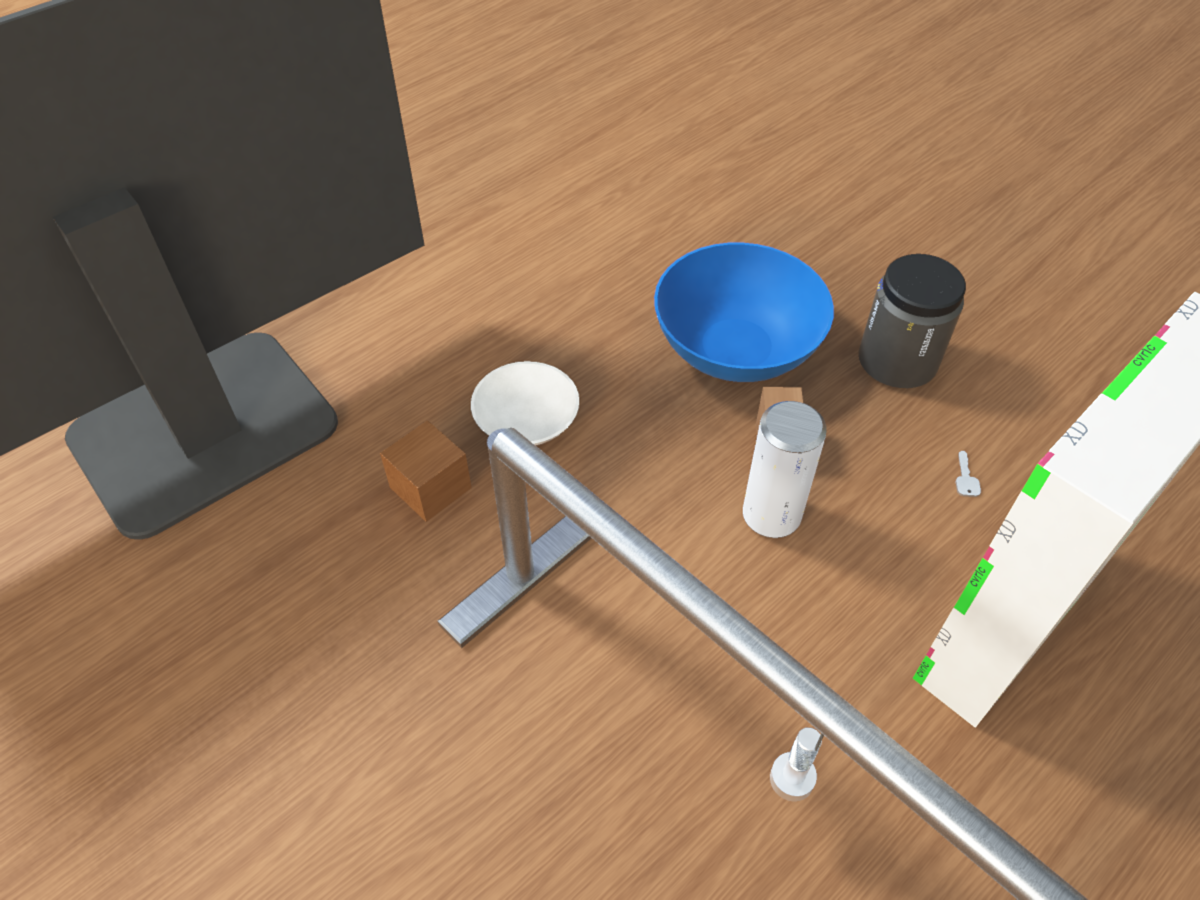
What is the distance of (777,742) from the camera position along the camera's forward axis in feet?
2.563

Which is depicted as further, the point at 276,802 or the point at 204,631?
the point at 204,631

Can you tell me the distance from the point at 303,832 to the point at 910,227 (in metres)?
0.888

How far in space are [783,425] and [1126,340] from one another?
477mm

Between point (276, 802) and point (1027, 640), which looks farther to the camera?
point (276, 802)

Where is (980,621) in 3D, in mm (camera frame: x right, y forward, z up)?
(268, 704, -121)

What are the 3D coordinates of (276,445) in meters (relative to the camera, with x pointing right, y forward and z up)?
(-0.306, 0.946, 0.004)

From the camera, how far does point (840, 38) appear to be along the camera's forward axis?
139.1 centimetres

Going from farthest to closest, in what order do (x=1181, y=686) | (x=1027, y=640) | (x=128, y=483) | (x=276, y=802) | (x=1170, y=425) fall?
1. (x=128, y=483)
2. (x=1181, y=686)
3. (x=276, y=802)
4. (x=1027, y=640)
5. (x=1170, y=425)

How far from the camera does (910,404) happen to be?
3.246 feet

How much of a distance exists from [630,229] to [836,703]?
0.700m

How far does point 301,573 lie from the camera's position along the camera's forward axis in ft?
2.865

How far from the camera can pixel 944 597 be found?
33.80 inches

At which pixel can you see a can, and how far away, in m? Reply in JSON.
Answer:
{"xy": [783, 468], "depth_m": 0.809}

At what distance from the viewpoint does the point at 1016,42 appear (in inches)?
54.51

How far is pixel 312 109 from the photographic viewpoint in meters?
0.817

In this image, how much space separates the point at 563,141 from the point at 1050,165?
0.596 metres

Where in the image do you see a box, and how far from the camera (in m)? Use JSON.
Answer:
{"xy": [1071, 519], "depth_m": 0.586}

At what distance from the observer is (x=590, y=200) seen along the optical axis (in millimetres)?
1179
